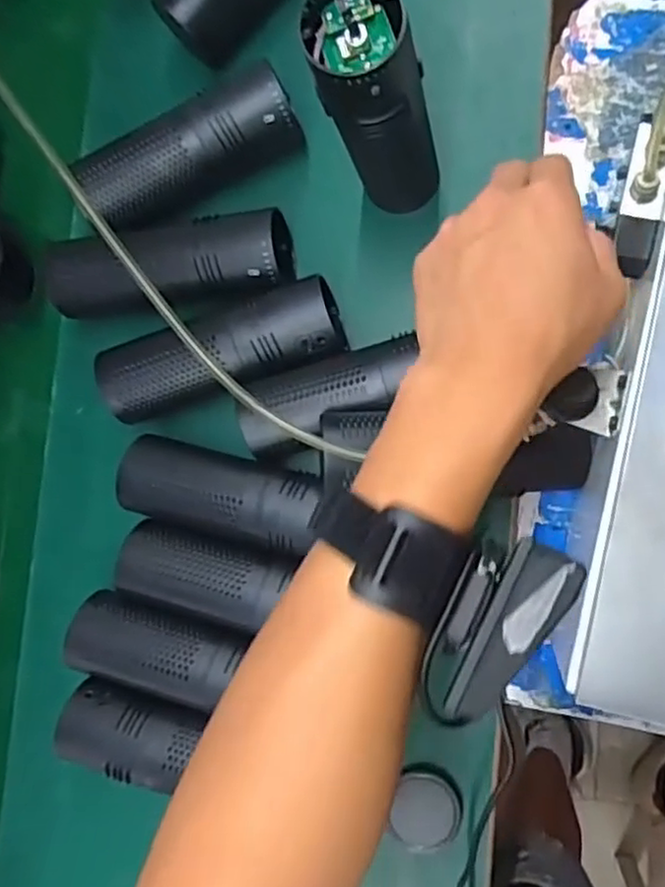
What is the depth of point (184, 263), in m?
0.46
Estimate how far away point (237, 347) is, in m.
0.45
